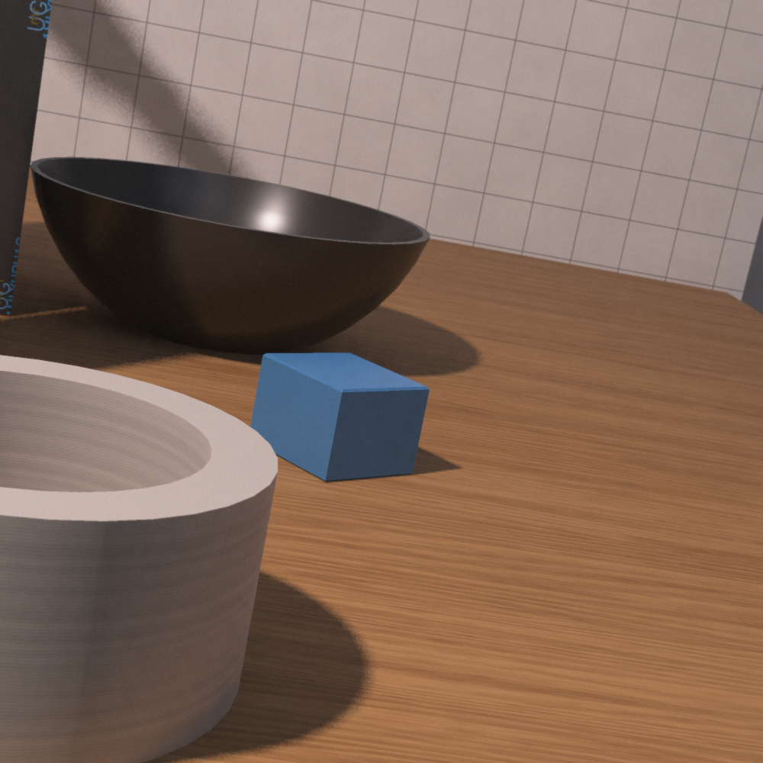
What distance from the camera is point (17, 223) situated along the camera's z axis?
563mm

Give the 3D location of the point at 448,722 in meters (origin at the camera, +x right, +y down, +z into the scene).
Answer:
(0.014, 0.071, 0.299)

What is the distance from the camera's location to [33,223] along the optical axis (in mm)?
793

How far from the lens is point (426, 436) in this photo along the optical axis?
0.52 m

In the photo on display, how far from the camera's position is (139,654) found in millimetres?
252

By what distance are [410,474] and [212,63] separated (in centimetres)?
62.3

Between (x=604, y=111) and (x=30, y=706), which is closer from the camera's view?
(x=30, y=706)

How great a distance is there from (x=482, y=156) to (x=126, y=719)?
832mm

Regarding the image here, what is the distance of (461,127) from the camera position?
1.04 m

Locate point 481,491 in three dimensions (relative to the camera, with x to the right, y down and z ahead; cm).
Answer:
(3.2, 3.6, 46.3)

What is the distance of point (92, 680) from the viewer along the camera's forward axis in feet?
0.81

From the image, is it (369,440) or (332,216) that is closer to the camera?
(369,440)

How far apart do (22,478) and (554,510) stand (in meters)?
0.19

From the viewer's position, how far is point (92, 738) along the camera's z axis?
25.1 centimetres

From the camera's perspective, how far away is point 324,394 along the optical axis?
1.442 feet

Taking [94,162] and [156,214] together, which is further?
[94,162]

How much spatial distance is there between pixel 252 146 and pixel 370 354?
44.1 centimetres

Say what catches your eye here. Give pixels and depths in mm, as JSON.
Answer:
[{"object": "bowl", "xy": [219, 262], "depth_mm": 531}]
